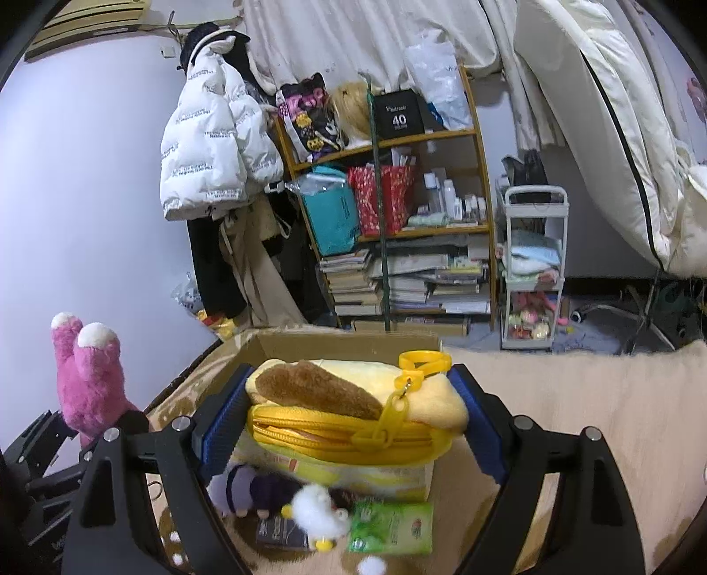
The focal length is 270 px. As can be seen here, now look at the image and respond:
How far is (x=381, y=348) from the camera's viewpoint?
302mm

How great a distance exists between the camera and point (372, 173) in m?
0.843

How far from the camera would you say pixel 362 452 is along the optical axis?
82mm

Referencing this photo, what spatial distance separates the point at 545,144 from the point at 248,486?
3.709ft

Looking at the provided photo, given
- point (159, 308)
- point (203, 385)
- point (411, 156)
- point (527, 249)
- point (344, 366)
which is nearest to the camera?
point (344, 366)

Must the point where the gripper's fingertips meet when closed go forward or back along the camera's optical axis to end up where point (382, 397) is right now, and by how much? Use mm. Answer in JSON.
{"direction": "back", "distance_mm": 40}

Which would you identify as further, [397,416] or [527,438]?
[397,416]

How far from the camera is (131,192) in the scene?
845mm

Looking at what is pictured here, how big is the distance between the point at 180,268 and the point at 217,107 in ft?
2.438

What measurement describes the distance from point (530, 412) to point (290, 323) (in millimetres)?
1054

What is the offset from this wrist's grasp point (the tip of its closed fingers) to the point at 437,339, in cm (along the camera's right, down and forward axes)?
(8.7, 1.1, 14.2)

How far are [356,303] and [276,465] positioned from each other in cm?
90.8

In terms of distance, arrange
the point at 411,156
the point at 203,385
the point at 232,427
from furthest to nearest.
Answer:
the point at 411,156 → the point at 203,385 → the point at 232,427

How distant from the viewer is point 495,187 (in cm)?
88.9

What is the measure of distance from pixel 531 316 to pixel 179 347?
151.0 cm

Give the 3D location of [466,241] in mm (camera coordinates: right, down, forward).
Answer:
(417, -191, 925)

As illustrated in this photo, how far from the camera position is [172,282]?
1.057 metres

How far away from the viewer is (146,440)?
59mm

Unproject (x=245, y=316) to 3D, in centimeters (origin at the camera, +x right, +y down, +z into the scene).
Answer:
(-46.8, 9.8, 113.2)

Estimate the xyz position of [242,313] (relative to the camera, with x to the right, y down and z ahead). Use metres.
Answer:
(-0.476, 0.088, 1.120)

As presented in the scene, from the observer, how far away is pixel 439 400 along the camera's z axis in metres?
0.086

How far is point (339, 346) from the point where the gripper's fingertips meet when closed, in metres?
0.191

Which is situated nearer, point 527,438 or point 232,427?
point 527,438

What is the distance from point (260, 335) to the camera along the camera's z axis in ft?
1.146

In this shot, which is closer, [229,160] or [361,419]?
[361,419]

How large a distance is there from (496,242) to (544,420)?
71.7 cm

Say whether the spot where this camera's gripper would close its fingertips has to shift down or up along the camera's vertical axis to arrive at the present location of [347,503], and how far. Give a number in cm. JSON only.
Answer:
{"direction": "down", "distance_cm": 16.5}
